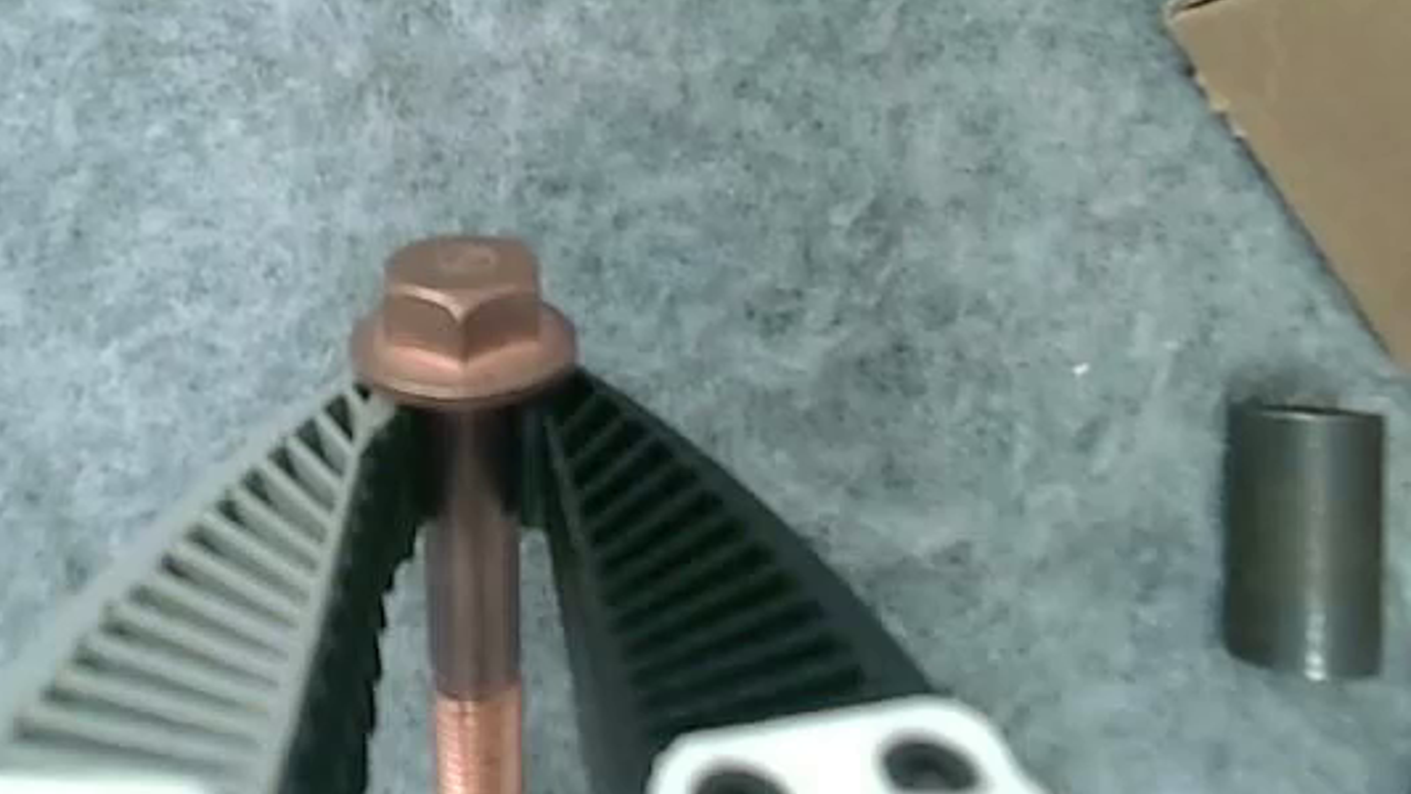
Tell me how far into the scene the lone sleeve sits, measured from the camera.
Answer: approximately 15.9 cm
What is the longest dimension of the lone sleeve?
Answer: approximately 3.5 cm
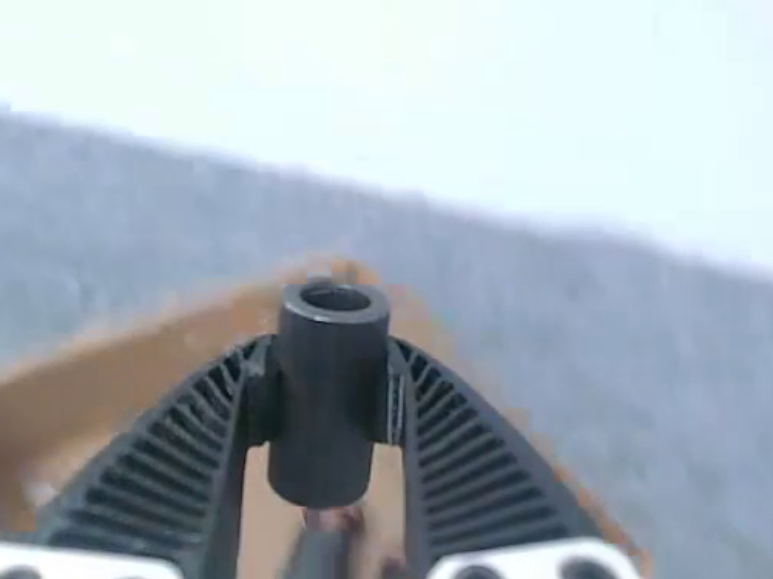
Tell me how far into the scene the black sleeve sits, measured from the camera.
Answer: approximately 11.2 cm
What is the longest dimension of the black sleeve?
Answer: approximately 3.9 cm
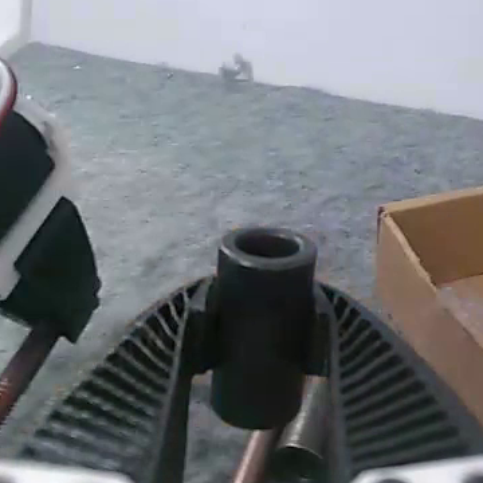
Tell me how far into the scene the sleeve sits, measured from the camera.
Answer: approximately 10.8 cm
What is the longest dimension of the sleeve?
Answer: approximately 3.7 cm
